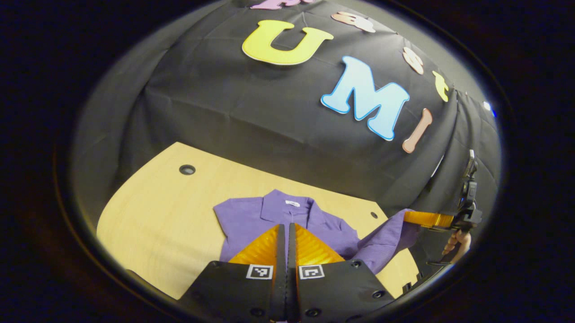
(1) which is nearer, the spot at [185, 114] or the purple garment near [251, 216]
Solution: the purple garment near [251, 216]
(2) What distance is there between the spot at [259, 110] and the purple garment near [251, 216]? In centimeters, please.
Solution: around 42.5 cm
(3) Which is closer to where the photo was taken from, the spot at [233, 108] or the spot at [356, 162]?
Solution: the spot at [233, 108]
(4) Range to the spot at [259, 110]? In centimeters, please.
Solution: around 51.0 cm
